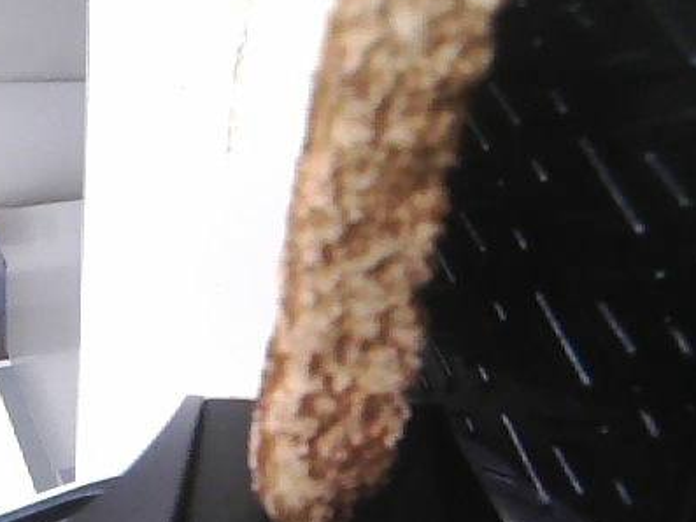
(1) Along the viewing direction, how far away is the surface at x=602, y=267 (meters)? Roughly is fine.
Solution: 0.13 meters
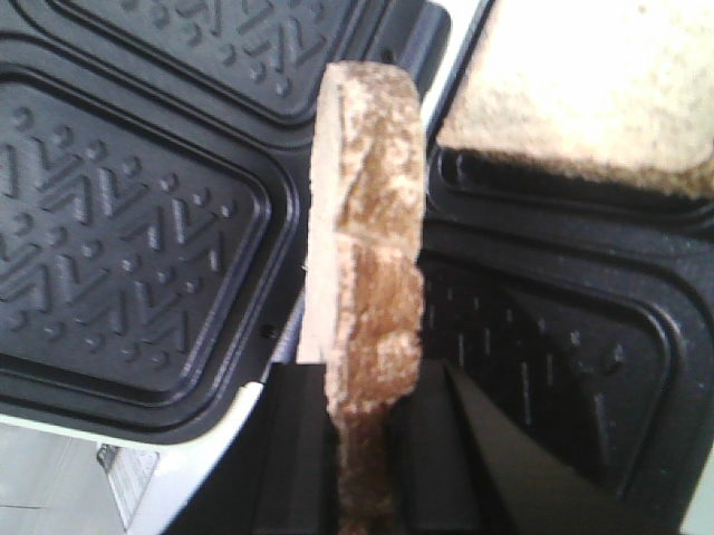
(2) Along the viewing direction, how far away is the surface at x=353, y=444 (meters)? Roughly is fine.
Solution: 0.10 meters
